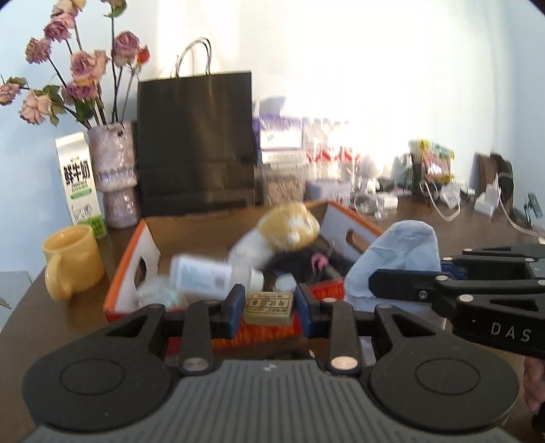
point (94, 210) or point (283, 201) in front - Point (94, 210).
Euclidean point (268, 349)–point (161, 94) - 20.2 inches.
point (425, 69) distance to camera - 26.2 inches.
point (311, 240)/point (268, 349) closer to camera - Point (268, 349).
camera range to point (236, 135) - 20.3 inches.
